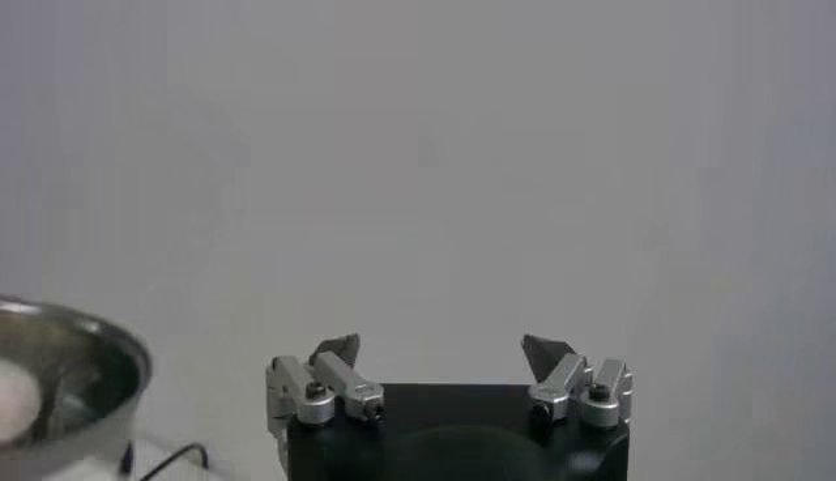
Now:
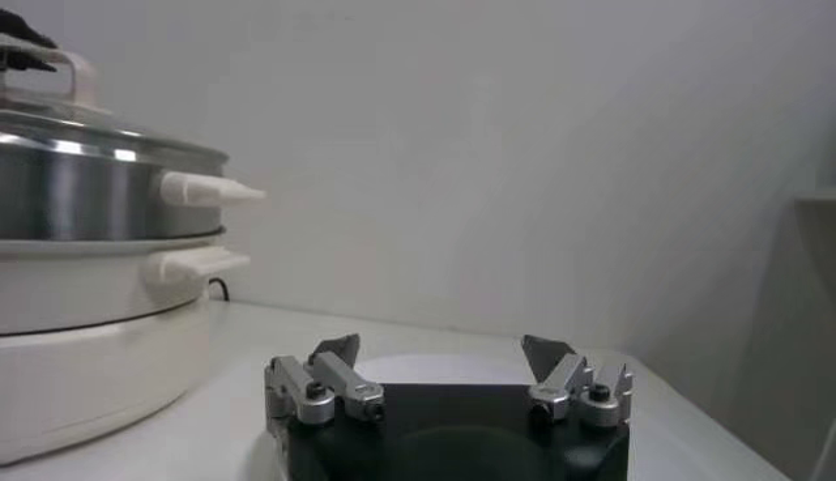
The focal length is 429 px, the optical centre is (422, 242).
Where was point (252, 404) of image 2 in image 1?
out of view
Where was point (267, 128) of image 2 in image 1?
[289, 278]
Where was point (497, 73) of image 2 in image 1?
[612, 269]
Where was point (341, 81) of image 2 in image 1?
[388, 238]
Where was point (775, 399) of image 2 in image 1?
out of view
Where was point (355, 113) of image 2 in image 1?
[399, 283]
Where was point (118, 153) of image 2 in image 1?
out of view
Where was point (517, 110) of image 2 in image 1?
[639, 331]
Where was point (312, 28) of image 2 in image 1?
[365, 164]
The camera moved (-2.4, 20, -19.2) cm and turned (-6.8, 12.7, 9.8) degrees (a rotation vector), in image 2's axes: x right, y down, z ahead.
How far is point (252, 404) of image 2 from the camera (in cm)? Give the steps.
Same point in image 1: out of view, so can't triangulate
Depth ≈ 39.5 cm
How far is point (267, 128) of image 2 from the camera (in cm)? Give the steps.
Same point in image 1: (289, 278)
Lens distortion: small
Without the rotation = (289, 278) rotated by (6.8, -12.7, -9.8) degrees = (181, 261)
Parallax in y = 261 - 128 = 133 px
Pixels from centre = 261 - 242 = 19 px
Depth = (focal length · move down - pixels from centre · move ahead) / parallax = (429 · 20 - 19 · (-19.2)) / 133 = (8580 - (-364.8)) / 133 = 8944.8 / 133 = 67.3 cm
